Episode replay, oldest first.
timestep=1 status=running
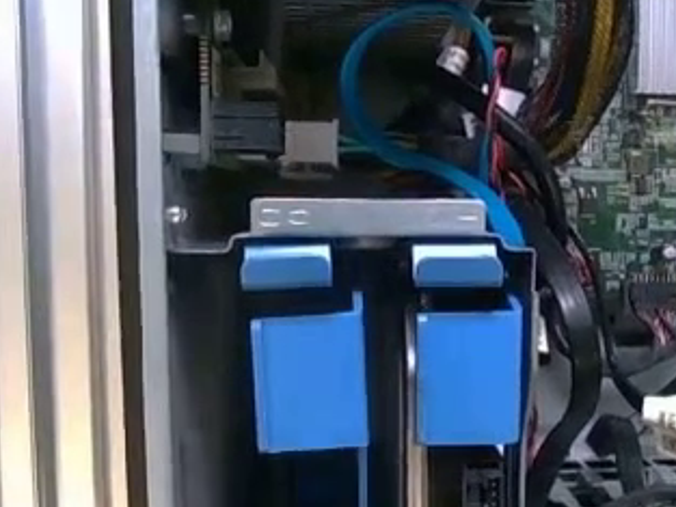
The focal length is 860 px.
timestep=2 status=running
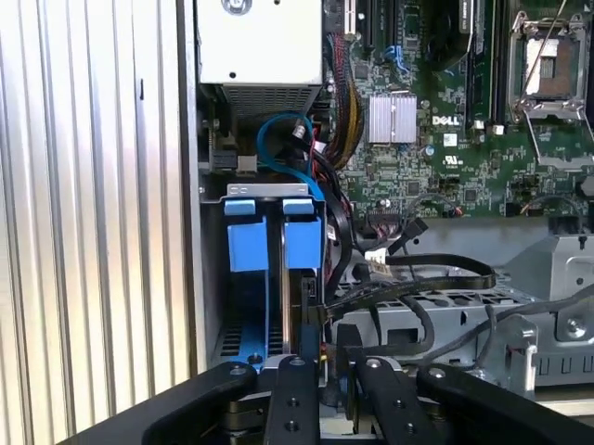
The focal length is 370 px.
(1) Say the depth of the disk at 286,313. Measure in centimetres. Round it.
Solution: 22cm
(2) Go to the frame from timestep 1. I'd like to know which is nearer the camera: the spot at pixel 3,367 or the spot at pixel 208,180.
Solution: The spot at pixel 208,180
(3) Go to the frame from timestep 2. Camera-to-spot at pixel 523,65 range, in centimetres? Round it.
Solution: 34cm
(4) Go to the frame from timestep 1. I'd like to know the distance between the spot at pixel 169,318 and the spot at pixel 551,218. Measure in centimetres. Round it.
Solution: 11cm
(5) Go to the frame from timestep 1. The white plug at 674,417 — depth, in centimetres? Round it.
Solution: 28cm
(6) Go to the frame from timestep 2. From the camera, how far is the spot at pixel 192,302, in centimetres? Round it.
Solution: 19cm
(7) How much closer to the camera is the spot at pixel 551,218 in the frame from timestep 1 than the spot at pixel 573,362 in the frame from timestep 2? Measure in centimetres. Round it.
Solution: 7cm
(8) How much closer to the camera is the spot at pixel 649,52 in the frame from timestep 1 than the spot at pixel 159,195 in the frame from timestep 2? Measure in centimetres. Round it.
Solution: 6cm
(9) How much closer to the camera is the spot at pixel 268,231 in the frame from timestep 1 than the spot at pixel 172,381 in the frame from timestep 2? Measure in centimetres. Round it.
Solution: 20cm
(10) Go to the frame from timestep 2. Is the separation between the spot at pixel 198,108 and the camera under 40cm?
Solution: Yes
